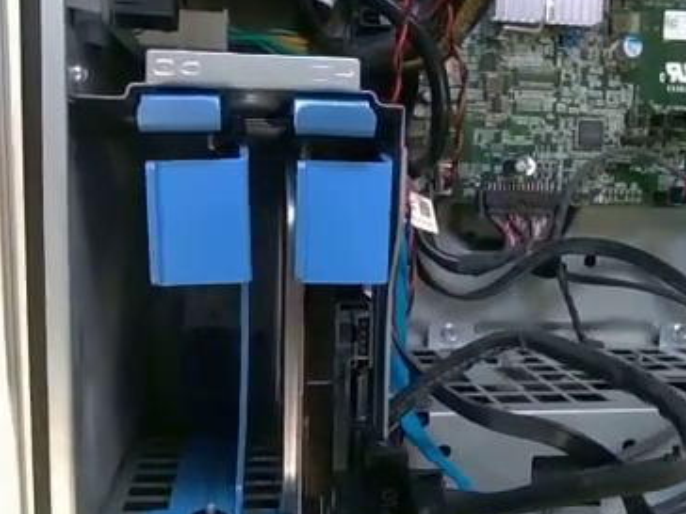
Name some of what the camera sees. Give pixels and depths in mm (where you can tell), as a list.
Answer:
- disk (328,369): 168 mm
- loose black cables (613,381)

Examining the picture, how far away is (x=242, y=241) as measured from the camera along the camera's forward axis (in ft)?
0.52

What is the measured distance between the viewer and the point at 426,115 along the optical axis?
256mm

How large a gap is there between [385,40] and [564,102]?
10.4 cm

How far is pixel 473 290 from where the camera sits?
309 mm

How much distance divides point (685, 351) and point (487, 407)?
0.16 m

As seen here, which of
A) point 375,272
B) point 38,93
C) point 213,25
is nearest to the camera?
point 38,93

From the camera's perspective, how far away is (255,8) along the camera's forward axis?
0.28 meters

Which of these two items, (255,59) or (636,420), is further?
(636,420)

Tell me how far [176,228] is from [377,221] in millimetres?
43

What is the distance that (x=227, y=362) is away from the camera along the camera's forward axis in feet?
1.00

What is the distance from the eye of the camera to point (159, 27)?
172 mm

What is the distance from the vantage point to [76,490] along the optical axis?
145 mm

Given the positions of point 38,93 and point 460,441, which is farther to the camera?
point 460,441

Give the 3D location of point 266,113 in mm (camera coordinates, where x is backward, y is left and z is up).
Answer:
(-162, 17, 31)

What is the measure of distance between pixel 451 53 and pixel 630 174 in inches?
4.72

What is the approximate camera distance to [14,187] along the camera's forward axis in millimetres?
302

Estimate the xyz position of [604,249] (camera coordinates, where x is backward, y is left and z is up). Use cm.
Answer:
(-32.6, -11.3, 0.3)
